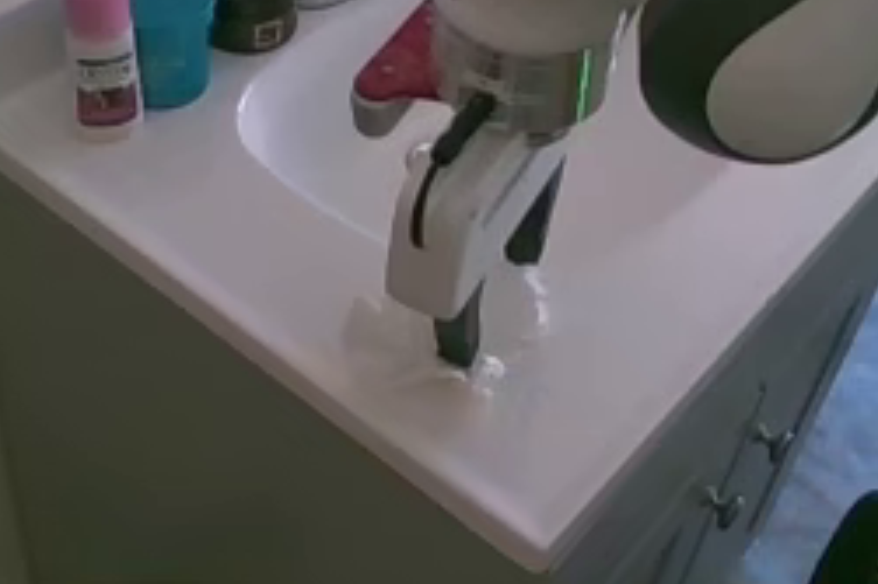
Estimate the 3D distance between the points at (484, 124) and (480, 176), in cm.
2.5
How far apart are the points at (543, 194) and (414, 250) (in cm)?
15.8
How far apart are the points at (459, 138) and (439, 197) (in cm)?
2.8
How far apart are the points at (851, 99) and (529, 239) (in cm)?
30.9
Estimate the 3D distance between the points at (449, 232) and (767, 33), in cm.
18.2
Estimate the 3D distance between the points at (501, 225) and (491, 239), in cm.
1.2
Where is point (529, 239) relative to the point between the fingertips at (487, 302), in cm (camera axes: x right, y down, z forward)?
2.4, -3.5, 1.1
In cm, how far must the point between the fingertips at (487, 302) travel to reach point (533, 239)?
4.5
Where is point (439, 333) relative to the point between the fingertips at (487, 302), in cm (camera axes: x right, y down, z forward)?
-2.6, 1.2, -4.8
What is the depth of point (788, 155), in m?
0.526
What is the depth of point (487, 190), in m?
0.616
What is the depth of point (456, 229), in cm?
60.4
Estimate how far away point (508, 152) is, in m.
0.629
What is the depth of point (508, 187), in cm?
65.5
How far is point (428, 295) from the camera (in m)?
0.631
